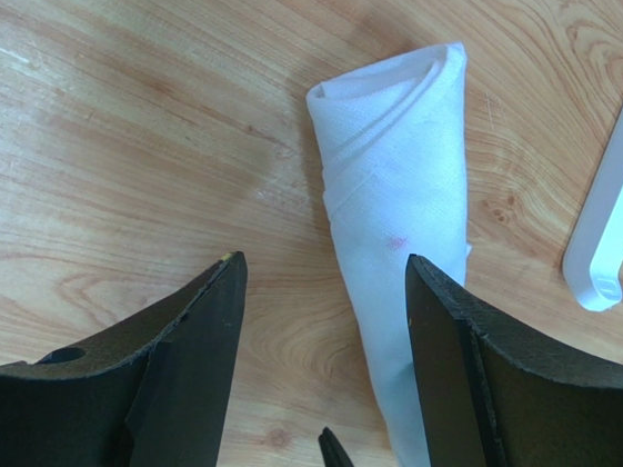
the cloth located at (384,110) lateral position vs fingertips (metres; use signs: + is right):
+0.021
the cloth located at (384,110) depth along approach from the fingertips (metres):
0.056
